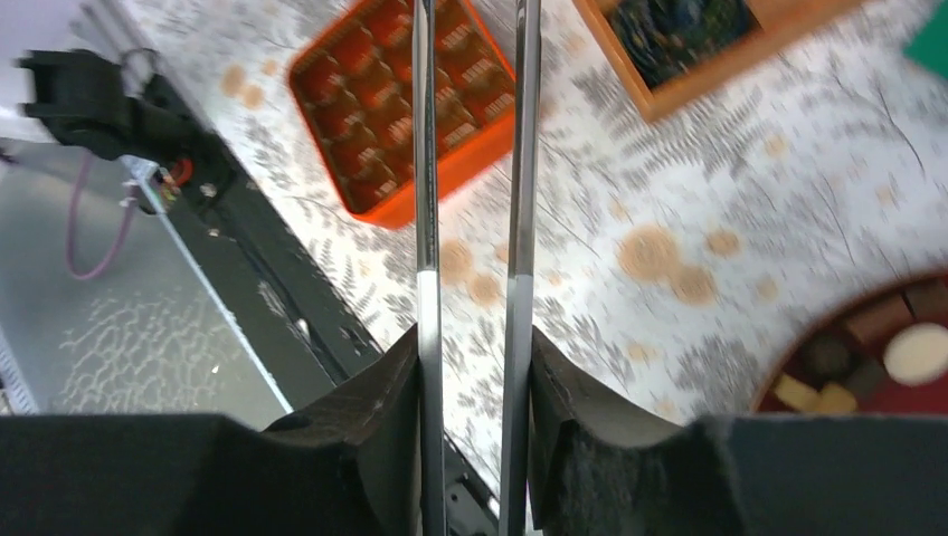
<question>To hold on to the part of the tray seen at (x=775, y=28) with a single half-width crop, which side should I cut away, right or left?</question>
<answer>Left</answer>
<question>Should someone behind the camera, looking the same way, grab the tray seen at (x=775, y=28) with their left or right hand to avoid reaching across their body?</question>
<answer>Right</answer>
